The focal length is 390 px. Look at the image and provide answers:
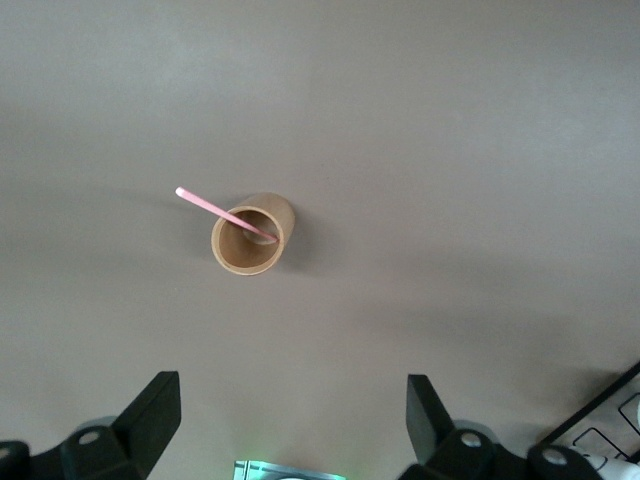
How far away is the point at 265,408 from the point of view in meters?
0.641

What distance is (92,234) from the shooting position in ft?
1.880

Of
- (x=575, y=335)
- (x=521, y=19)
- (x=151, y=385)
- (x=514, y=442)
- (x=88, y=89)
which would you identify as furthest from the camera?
(x=514, y=442)

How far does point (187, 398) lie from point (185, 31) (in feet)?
1.823

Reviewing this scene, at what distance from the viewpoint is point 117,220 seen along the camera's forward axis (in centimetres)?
56.6

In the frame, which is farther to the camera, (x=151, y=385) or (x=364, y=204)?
(x=364, y=204)

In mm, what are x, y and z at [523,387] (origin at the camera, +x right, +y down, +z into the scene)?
(321, 233, 612)

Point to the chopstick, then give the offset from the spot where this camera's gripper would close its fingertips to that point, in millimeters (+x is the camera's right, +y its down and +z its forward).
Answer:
(222, 214), offset (-94, -88, 240)

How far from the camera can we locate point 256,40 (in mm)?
496

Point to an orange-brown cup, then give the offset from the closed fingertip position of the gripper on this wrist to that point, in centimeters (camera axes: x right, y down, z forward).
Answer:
(250, 241), offset (-9.0, -6.0, 37.6)

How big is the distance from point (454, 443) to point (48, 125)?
0.638 m

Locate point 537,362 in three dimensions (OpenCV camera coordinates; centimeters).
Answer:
(33.6, 18.9, 60.0)

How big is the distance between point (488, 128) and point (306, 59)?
0.844ft

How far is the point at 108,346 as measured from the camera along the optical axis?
621 mm

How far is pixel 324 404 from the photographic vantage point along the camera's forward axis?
63.4 cm

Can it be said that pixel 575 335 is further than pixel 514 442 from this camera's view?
No

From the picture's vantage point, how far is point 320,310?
1.939 ft

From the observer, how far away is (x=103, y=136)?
535 mm

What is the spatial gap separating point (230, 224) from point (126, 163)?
8.01 inches
